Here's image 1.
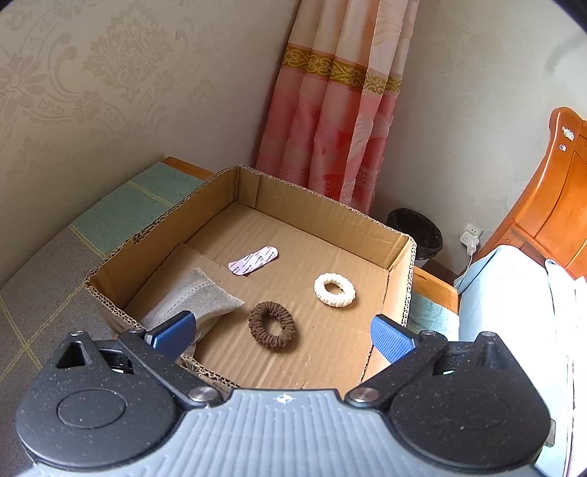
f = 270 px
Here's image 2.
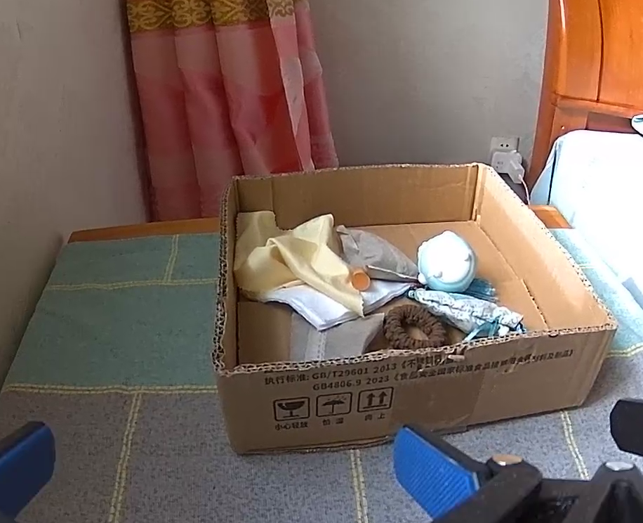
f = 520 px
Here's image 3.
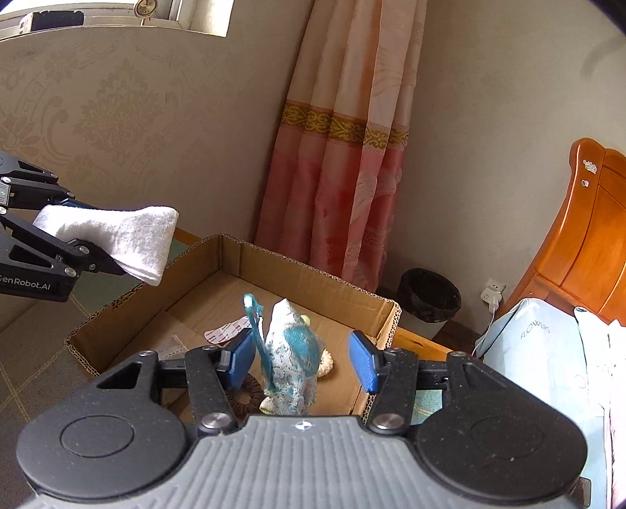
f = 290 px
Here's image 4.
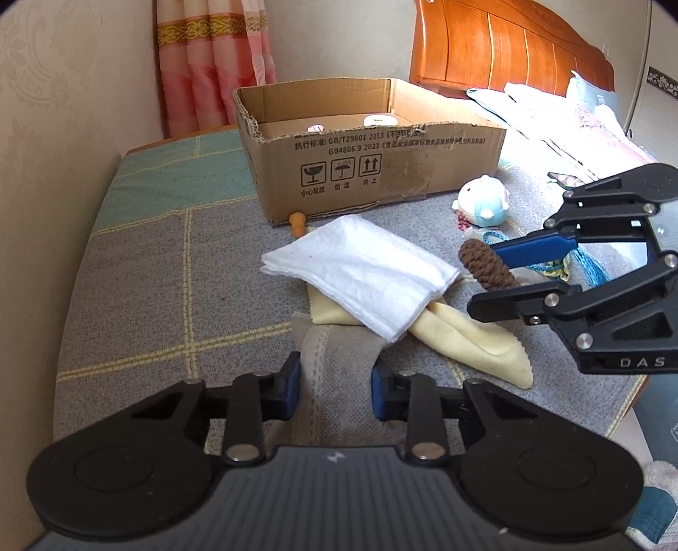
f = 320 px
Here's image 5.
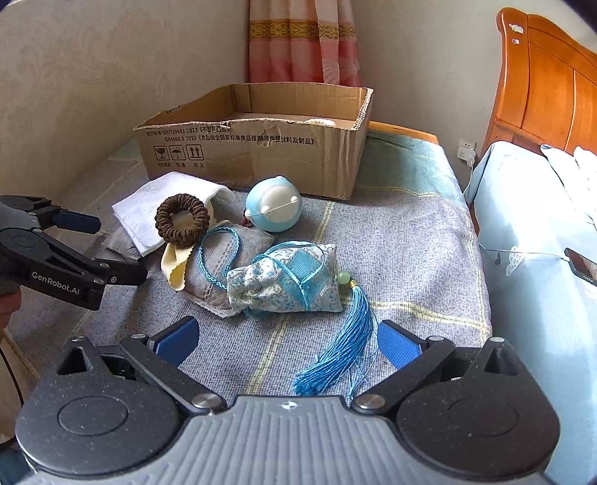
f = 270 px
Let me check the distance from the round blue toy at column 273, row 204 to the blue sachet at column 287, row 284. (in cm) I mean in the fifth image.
About 7.1 cm

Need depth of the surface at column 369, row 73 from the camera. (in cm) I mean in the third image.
About 57.5 cm

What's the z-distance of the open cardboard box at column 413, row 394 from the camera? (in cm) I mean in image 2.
About 29.3 cm

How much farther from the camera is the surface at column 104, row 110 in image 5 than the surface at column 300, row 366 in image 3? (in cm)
25.1 cm

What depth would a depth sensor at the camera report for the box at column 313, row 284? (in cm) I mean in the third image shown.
About 35.8 cm

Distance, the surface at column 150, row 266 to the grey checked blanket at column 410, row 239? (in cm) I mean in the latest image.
About 22.8 cm

